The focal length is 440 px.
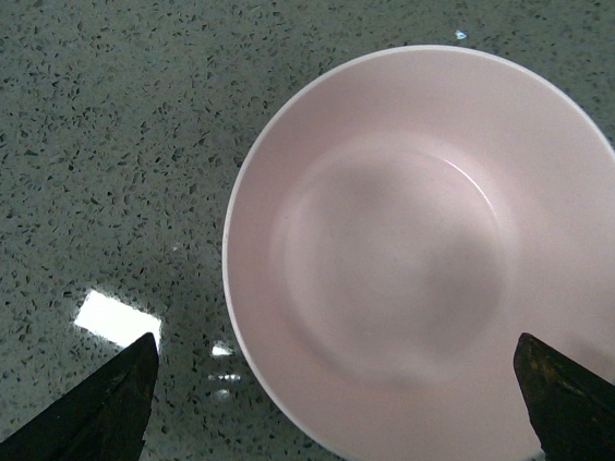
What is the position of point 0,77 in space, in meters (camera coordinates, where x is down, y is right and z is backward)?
(-0.055, -0.111, -0.155)

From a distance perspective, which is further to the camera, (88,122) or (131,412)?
(88,122)

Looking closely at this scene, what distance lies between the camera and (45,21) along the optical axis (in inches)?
6.23

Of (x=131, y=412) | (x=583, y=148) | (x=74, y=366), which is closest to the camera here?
(x=131, y=412)

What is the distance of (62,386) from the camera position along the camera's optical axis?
144 millimetres

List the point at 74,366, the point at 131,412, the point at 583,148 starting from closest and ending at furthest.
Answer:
1. the point at 131,412
2. the point at 583,148
3. the point at 74,366

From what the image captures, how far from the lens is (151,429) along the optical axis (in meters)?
0.145

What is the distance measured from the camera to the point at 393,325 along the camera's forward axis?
15.8cm

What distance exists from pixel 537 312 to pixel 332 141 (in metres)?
0.090

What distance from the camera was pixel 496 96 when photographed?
5.15 inches

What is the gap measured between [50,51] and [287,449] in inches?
6.58

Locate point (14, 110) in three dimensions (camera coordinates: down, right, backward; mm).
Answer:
(-43, -106, -153)

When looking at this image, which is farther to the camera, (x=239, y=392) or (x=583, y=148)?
(x=239, y=392)

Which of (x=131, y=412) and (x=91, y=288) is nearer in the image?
(x=131, y=412)

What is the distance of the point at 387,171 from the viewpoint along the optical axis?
163 millimetres

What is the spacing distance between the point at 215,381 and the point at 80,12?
0.144 metres

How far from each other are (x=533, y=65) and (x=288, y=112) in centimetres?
11.8

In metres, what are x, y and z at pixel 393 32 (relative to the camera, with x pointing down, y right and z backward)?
(-0.077, 0.033, -0.173)

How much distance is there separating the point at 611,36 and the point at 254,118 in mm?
149

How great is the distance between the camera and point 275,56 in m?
0.166

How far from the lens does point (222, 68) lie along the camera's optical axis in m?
0.163

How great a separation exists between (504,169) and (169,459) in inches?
6.04

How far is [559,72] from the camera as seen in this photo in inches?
7.00
